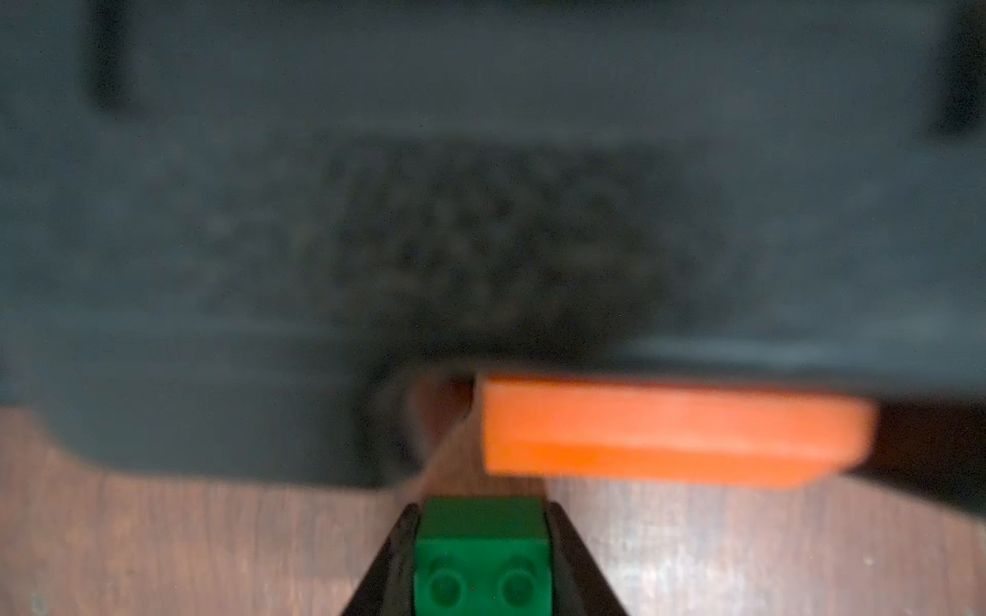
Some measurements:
- range to the dark green brick @ <482, 565> from gripper tips: 1.5 cm
